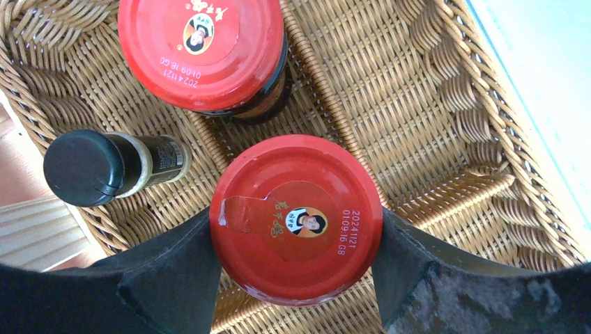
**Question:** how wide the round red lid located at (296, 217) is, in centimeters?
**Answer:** 6.3

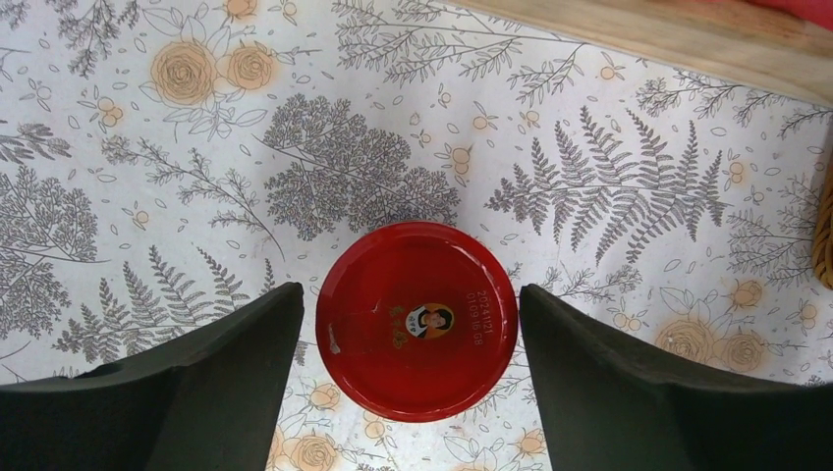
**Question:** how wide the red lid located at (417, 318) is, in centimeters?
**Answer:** 6.3

